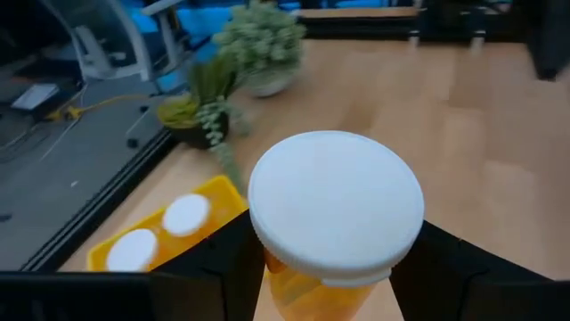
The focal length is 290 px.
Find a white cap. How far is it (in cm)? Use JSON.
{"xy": [335, 191], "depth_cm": 7.3}
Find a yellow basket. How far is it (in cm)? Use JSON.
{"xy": [228, 204], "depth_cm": 31.0}
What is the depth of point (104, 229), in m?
0.367
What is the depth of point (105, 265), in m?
0.273
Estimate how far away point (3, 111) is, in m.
2.669
